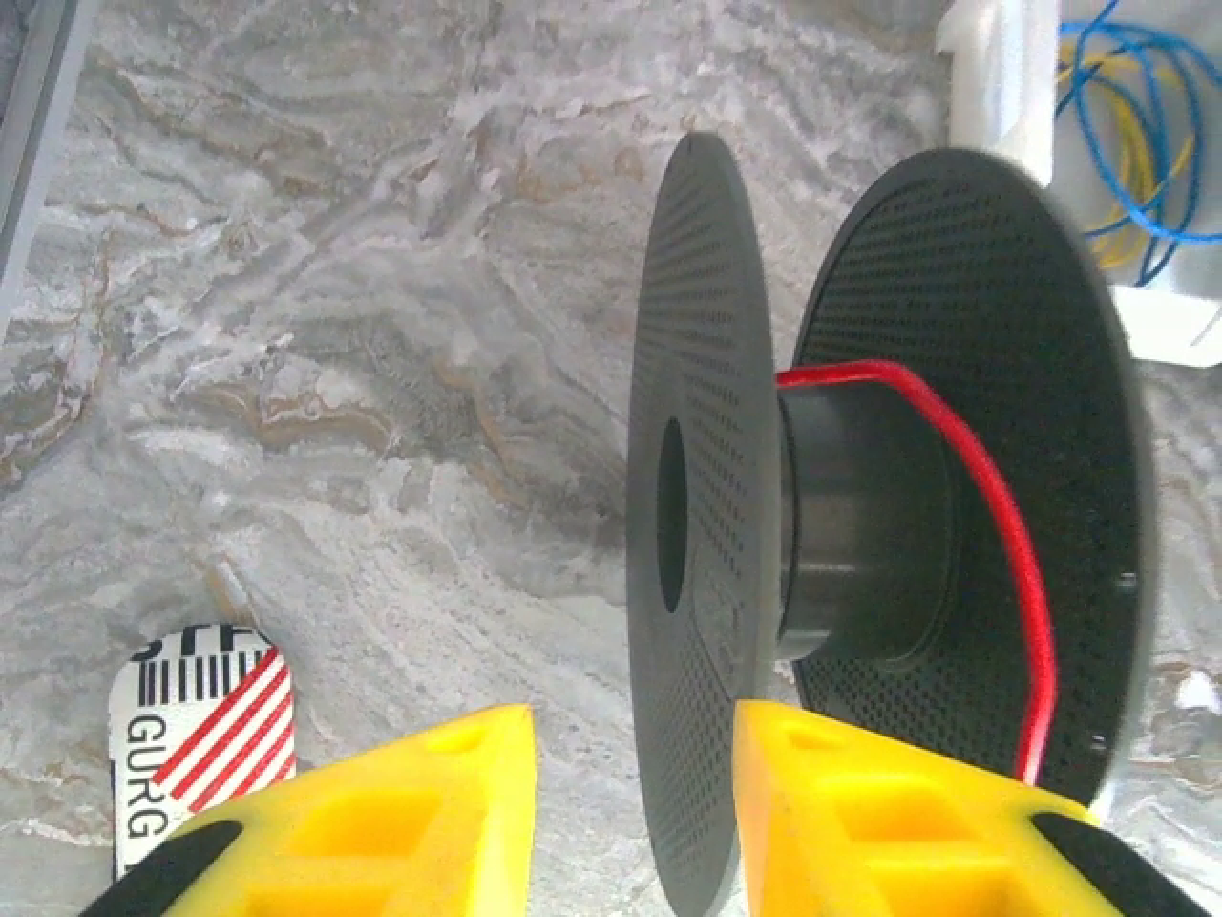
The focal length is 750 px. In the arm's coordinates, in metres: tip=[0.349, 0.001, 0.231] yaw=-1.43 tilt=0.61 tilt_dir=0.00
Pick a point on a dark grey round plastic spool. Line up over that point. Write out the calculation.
Dark grey round plastic spool: pixel (701, 421)
Going straight down, the gripper lands at: (579, 628)
Error right in the image ≈ 0.023 m
Error up in the image ≈ 0.054 m
Image right, in the arm's axes = (cos(yaw), sin(yaw)) = (cos(-1.43), sin(-1.43)) = (0.140, -0.990)
Image up, in the arm's axes = (-sin(yaw), cos(yaw)) = (0.990, 0.140)
Move = error right × image right + error up × image up = 0.023 × (0.140, -0.990) + 0.054 × (0.990, 0.140) = (0.057, -0.015) m
Target = tip + move = (0.349, 0.001) + (0.057, -0.015) = (0.406, -0.014) m
Distance to move = √(0.057² + (-0.015)²) = 0.059 m
Lined up before the move (within 0.02 m)? 0.059 ≥ 0.02, so no
